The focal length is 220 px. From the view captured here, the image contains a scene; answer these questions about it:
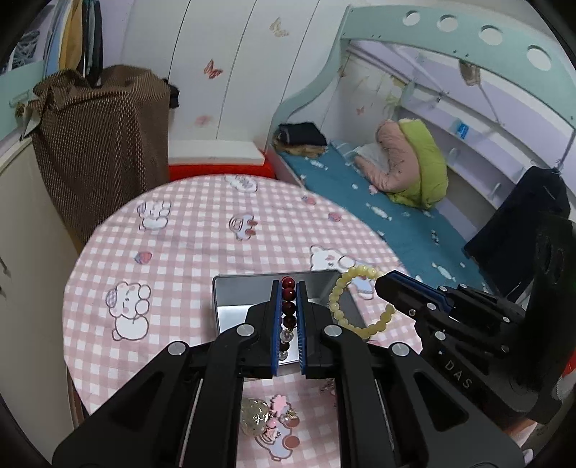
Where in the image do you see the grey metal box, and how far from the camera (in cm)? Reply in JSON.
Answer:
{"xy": [234, 298], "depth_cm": 23.7}

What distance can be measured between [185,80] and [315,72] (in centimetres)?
88.9

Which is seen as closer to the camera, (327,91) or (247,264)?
(247,264)

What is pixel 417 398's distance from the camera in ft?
0.130

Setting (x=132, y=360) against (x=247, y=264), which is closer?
(x=132, y=360)

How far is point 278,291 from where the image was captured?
107 mm

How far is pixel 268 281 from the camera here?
0.229 metres

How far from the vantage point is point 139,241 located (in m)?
0.274

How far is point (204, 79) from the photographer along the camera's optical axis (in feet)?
3.477

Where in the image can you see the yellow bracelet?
(356, 302)

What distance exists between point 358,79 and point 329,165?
2.664ft

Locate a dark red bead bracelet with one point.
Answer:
(288, 295)

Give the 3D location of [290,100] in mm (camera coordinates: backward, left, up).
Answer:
(-1359, -12, 921)

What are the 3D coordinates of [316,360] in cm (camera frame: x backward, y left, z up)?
(-6.5, -1.0, -4.3)

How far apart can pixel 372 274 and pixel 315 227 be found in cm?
25.2

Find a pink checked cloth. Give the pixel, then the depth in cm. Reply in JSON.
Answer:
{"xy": [187, 252], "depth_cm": 29.0}

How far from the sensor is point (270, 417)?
162 millimetres

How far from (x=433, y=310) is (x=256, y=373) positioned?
10.8cm

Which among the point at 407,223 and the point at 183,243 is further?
the point at 407,223

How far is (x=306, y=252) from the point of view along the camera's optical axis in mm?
359

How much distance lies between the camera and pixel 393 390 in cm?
5.0
